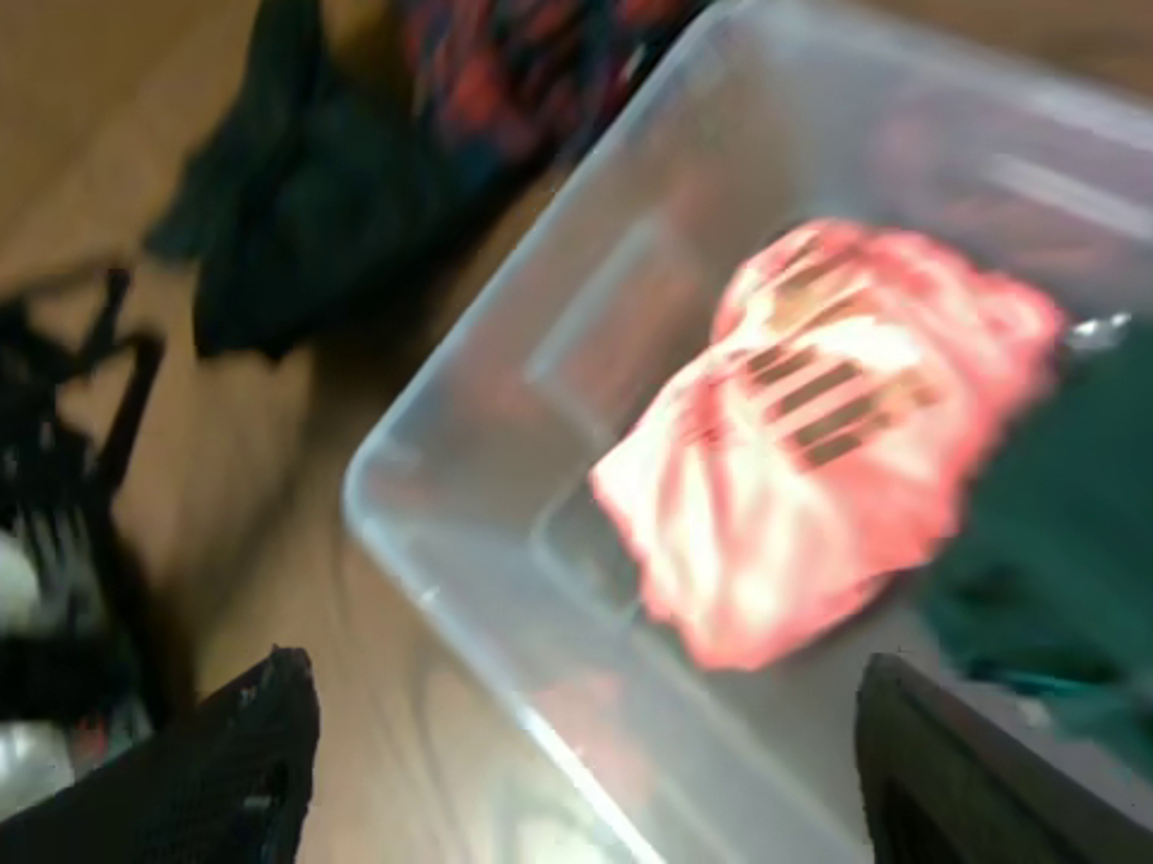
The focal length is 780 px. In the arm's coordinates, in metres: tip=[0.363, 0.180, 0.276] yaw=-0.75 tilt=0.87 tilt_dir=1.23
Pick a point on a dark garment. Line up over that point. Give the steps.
Dark garment: pixel (1146, 591)
Going straight down, the gripper lands at: (867, 718)
Offset right in the picture ~ 0.100 m
Offset up in the picture ~ 0.039 m
Picture right, in the arm's axes = (cos(yaw), sin(yaw)) = (cos(-0.75), sin(-0.75)) = (0.732, -0.682)
Picture up, in the arm's axes = (-sin(yaw), cos(yaw)) = (0.682, 0.732)
Move = offset right * picture right + offset up * picture up = 0.100 * (0.732, -0.682) + 0.039 * (0.682, 0.732) = (0.100, -0.040) m
New position = tip + move = (0.363, 0.180) + (0.100, -0.040) = (0.463, 0.140) m
Distance to move = sqrt(0.100**2 + (-0.040)**2) = 0.108 m
Lined up before moving (within 0.02 m)? 0.108 >= 0.02, so no
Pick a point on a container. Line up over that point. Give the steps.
Container: pixel (815, 111)
Going straight down, the gripper lands at: (867, 718)
Offset right in the picture ~ 0.017 m (measured in the arm's xy plane; from this camera angle, the point appears left of the landing spot)
Offset up in the picture ~ 0.247 m
Picture right, in the arm's axes = (cos(yaw), sin(yaw)) = (cos(-0.75), sin(-0.75)) = (0.732, -0.682)
Picture up, in the arm's axes = (-sin(yaw), cos(yaw)) = (0.682, 0.732)
Move = offset right * picture right + offset up * picture up = 0.017 * (0.732, -0.682) + 0.247 * (0.682, 0.732) = (0.181, 0.169) m
New position = tip + move = (0.363, 0.180) + (0.181, 0.169) = (0.544, 0.349) m
Distance to move = sqrt(0.181**2 + 0.169**2) = 0.248 m
Lined up before moving (within 0.02 m)? 0.248 >= 0.02, so no
